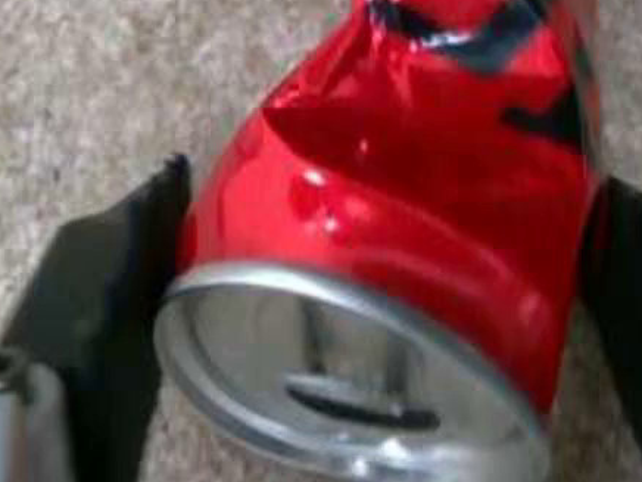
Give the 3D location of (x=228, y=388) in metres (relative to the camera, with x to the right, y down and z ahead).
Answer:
(-0.013, 0.016, 0.107)

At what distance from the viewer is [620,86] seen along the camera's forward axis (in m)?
0.124

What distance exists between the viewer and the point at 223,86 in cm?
13.1

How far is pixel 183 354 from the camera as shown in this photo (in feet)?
0.342

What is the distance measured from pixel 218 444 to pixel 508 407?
0.164 ft

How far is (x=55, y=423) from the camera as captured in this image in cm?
7.9

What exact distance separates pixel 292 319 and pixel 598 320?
51 mm

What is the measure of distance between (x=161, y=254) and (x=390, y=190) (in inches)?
1.43

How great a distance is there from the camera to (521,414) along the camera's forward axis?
9.4 centimetres

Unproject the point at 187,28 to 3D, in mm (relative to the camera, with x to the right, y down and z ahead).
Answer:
(-25, -30, 133)

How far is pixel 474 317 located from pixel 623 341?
0.092 feet

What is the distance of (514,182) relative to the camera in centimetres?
9.8

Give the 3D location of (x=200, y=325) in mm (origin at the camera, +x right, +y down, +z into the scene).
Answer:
(-17, 9, 103)

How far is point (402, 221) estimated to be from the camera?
9.3 centimetres

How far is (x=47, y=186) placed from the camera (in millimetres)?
131

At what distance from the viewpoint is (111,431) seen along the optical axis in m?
0.086
